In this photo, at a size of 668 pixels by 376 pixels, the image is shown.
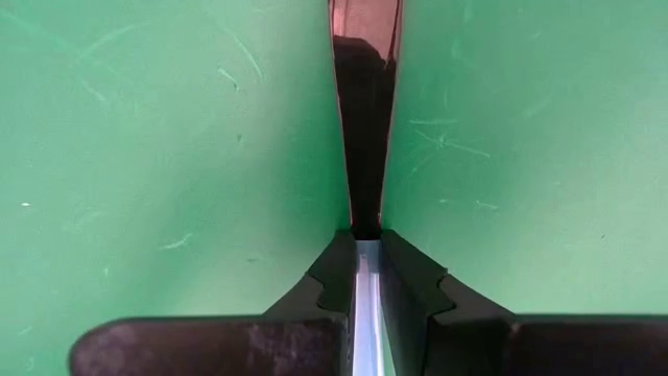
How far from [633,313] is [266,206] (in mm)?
122

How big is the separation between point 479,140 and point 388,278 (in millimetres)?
42

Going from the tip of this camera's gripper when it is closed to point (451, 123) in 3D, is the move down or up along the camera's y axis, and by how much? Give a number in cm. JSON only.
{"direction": "up", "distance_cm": 3.6}

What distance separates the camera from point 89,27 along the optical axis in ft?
0.259

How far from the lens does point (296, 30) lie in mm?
77

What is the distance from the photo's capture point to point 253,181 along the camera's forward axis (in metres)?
0.089

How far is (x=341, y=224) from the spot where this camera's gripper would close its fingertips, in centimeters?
2.1

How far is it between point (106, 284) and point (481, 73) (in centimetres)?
12.0

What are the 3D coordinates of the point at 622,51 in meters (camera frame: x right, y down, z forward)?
(0.071, -0.035, 0.083)

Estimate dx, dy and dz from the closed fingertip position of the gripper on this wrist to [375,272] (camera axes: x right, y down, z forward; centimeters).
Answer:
(0.1, 0.4, -1.2)

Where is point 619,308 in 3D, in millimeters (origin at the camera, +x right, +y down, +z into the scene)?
(91, 38, 108)

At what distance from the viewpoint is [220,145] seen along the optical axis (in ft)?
0.282

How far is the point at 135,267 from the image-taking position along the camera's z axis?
99mm

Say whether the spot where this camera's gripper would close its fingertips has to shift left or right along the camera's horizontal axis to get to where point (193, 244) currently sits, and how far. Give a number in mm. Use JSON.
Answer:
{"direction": "left", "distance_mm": 51}

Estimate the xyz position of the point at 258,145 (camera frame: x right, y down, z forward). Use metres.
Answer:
(-0.020, -0.012, 0.086)

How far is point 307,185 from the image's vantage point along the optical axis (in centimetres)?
9.0

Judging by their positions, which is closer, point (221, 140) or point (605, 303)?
point (221, 140)

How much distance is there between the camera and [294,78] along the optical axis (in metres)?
0.081

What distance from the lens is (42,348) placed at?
108mm

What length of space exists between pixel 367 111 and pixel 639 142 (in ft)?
0.246

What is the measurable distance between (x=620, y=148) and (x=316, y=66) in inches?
3.33

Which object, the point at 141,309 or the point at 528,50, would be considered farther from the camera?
the point at 141,309

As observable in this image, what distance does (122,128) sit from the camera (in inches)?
3.40

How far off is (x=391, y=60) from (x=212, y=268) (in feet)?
0.247
